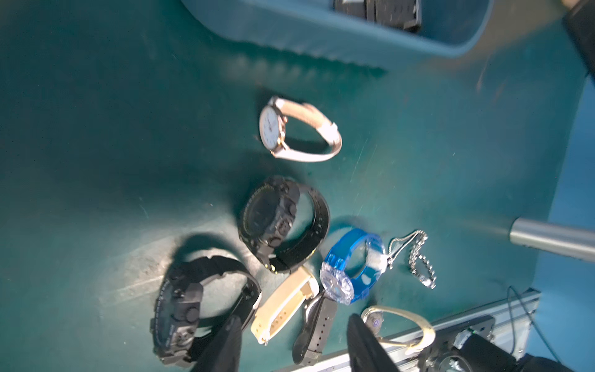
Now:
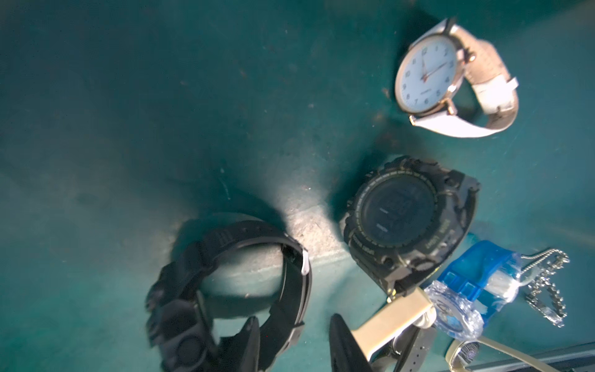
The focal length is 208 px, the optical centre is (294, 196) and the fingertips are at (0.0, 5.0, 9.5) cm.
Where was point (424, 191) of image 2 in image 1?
[274, 197]
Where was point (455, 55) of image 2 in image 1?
[280, 116]
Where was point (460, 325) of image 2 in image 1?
[340, 292]
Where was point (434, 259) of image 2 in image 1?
[279, 237]
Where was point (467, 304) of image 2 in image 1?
[339, 274]
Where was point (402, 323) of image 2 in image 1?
[290, 293]
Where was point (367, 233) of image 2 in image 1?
[247, 229]
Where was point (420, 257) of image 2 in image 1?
[271, 237]
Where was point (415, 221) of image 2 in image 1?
[269, 215]
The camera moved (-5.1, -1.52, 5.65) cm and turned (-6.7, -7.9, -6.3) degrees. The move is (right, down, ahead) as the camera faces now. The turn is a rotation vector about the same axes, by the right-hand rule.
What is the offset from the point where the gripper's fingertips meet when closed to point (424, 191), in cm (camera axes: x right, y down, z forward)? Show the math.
Match in image 1: (274, 197)
Lens distortion: small
With the camera's turn undone = (274, 197) rotated by (6.7, 7.9, 6.3) degrees = (304, 172)
Parallax in x = 304 - 424 = -120 px
Pixels from centre = 304 - 294 = 10 px
Depth = (focal length * move right - pixels from centre * move ahead) / parallax = (208 * (-5.1) - 10 * 5.65) / (-120) = (-1060.8 - 56.5) / (-120) = -1117.3 / (-120) = 9.3 cm
Right of the camera = (x - centre x) * depth / focal length = (424 - 294) * 9.3 / 208 = 5.8 cm
Down from the camera = (y - centre y) * depth / focal length = (191 - 196) * 9.3 / 208 = -0.2 cm
Offset = (right, down, depth) - fingertips = (5.8, -0.2, 9.3) - (0.0, 5.0, 9.5) = (5.8, -5.2, -0.2) cm
Would closing now pinch that exact spot? no
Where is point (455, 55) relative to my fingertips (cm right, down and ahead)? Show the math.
Match in image 1: (280, 116)
Lens distortion: small
With the camera's turn undone = (280, 116) rotated by (6.7, 7.9, 6.3) degrees = (320, 87)
Parallax in x = 320 - 455 = -135 px
Pixels from centre = 320 - 294 = 26 px
Depth = (focal length * move right - pixels from centre * move ahead) / parallax = (208 * (-5.1) - 26 * 5.65) / (-135) = (-1060.8 - 146.9) / (-135) = -1207.7 / (-135) = 8.9 cm
Right of the camera ≈ 7.0 cm
Down from the camera ≈ -5.7 cm
Offset = (right, down, depth) - fingertips = (7.0, -5.7, 8.9) - (0.0, 5.0, 9.5) = (7.0, -10.7, -0.6) cm
Would closing now pinch that exact spot? no
